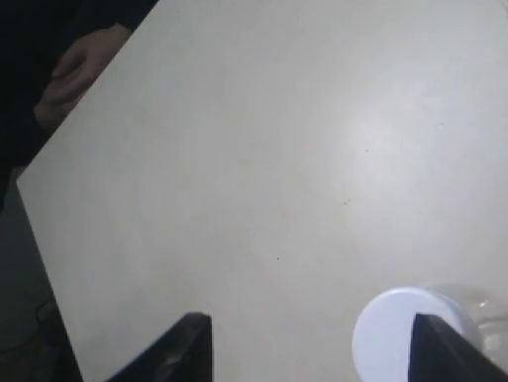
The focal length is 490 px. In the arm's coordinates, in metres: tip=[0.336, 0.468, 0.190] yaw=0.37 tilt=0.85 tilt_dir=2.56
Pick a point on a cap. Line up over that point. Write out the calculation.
Cap: at (388, 346)
Where the gripper would land: (385, 354)
Gap right in the picture ≈ 0.001 m
Gap up in the picture ≈ 0.003 m
Picture right, in the arm's axes = (cos(yaw), sin(yaw)) = (cos(0.37), sin(0.37)) = (0.932, 0.362)
Picture up, in the arm's axes = (-sin(yaw), cos(yaw)) = (-0.362, 0.932)
Move = gap right * picture right + gap up * picture up = 0.001 * (0.932, 0.362) + 0.003 * (-0.362, 0.932) = (0.000, 0.003) m
New position = tip + move = (0.336, 0.468) + (0.000, 0.003) = (0.336, 0.471) m
Length of the move = sqrt(0.000^2 + 0.003^2) = 0.003 m
Lined up before the move (within 0.02 m)? 0.003 < 0.02, so yes
